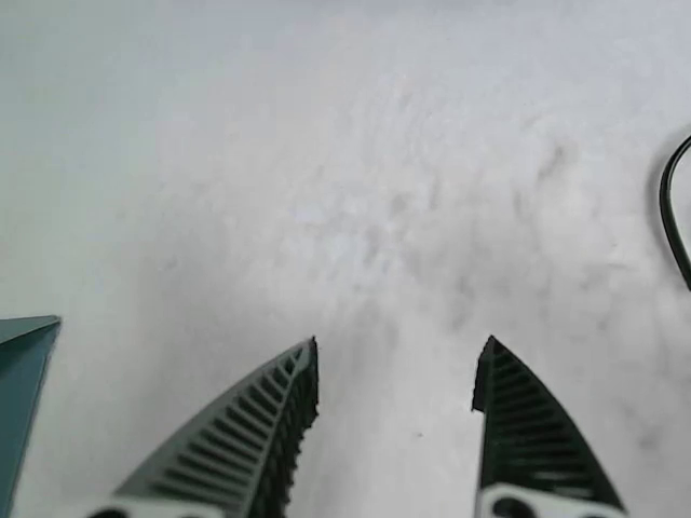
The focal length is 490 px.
How far off is point [491, 119] from whoever took this picture?
(A) 23 centimeters (B) 55 centimeters (C) 35 centimeters
(A) 23 centimeters
How far from the camera would you say the bare counter located at [378, 162] is?
(A) 15 centimeters (B) 23 centimeters
(B) 23 centimeters
How far from the camera would you say point [658, 21] is?
(A) 106 centimeters (B) 50 centimeters (C) 24 centimeters
(C) 24 centimeters
For this photo, is point [248, 400] or point [68, 270] closer to the camera?
(A) point [68, 270] (B) point [248, 400]
(B) point [248, 400]
Compare the depth of point [622, 31] and point [454, 427]; which is closer to the camera?
(A) point [454, 427] (B) point [622, 31]
(A) point [454, 427]
At what distance from the camera does point [301, 28] appear?
(A) 13 centimeters (B) 124 centimeters (C) 28 centimeters (D) 59 centimeters
(C) 28 centimeters
